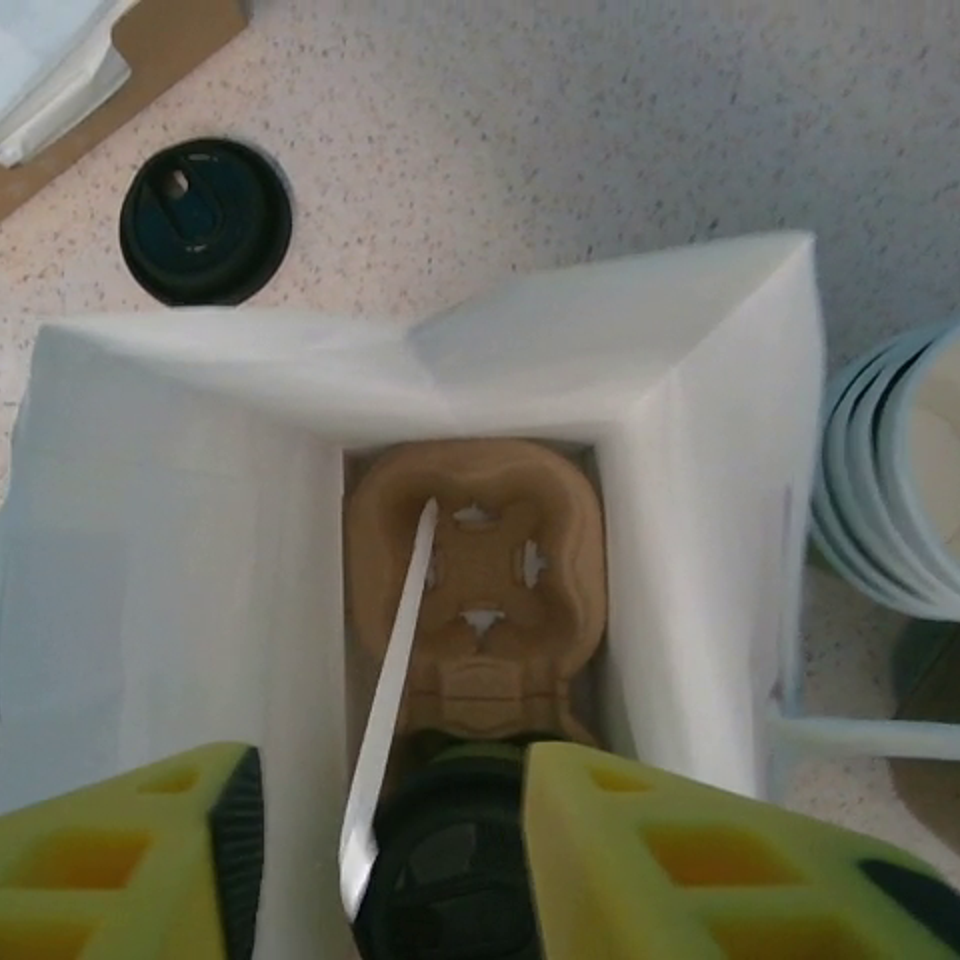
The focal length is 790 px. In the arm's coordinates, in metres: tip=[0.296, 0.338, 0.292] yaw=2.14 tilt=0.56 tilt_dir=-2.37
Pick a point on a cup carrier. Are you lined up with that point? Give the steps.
Cup carrier: at (477, 583)
Going straight down, the gripper lands at: (463, 618)
Error right in the picture ≈ 0.006 m
Error up in the picture ≈ 0.015 m
Picture right, in the arm's axes = (cos(yaw), sin(yaw)) = (cos(2.14), sin(2.14)) = (-0.539, 0.842)
Picture up, in the arm's axes = (-sin(yaw), cos(yaw)) = (-0.842, -0.539)
Move = error right · picture right + error up · picture up = 0.006 · (-0.539, 0.842) + 0.015 · (-0.842, -0.539) = (-0.016, -0.003) m
Target = tip + move = (0.296, 0.338) + (-0.016, -0.003) = (0.280, 0.335) m
Distance to move = √((-0.016)² + (-0.003)²) = 0.016 m
Lined up (within 0.02 m)? 0.016 < 0.02, so yes
